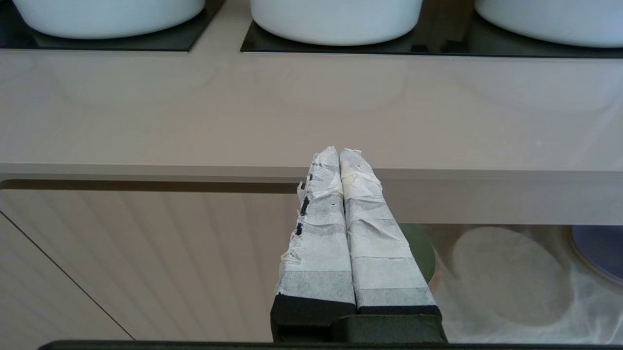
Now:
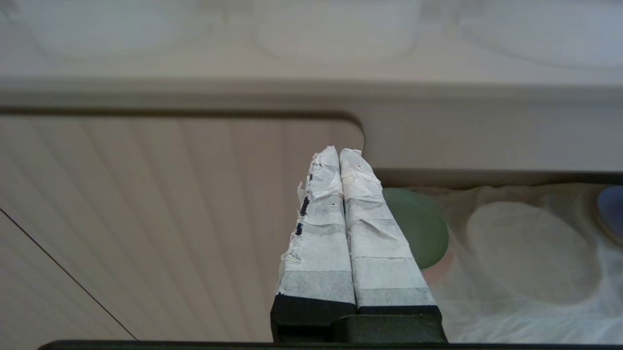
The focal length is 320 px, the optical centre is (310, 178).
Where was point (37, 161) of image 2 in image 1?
[79, 217]
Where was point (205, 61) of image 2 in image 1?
[222, 135]
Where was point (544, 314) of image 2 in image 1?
[520, 334]
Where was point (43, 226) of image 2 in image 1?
[76, 265]
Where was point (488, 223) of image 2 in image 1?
[473, 248]
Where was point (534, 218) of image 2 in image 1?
[515, 242]
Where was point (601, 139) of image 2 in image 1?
[553, 201]
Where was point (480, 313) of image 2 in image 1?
[463, 333]
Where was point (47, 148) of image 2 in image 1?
[89, 207]
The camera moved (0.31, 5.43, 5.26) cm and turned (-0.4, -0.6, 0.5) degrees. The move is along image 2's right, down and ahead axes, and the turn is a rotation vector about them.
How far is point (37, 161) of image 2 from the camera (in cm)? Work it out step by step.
Same point in image 1: (79, 217)
Lens distortion: small
Corrected for the turn = (79, 217) rotated by (0.4, 0.6, -0.5) degrees = (85, 216)
Shift in y = 216 − 161 = 55 px
Pixels from centre = 216 − 178 = 38 px
Depth = (focal length × move down − pixels from centre × move ahead) ÷ shift = (320 × 5.43 − 38 × 5.26) ÷ 55 = (1737.6 − 199.88) ÷ 55 = 1537.72 ÷ 55 = 28.0 cm
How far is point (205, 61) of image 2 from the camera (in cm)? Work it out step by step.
Same point in image 1: (222, 135)
Lens distortion: small
Corrected for the turn = (222, 135) rotated by (0.4, 0.6, -0.5) degrees = (225, 134)
Shift in y = 134 − 61 = 73 px
Pixels from centre = 134 − 178 = -44 px
Depth = (focal length × move down − pixels from centre × move ahead) ÷ shift = (320 × 5.43 − (-44) × 5.26) ÷ 73 = (1737.6 − (-231.44)) ÷ 73 = 1969.04 ÷ 73 = 27.0 cm
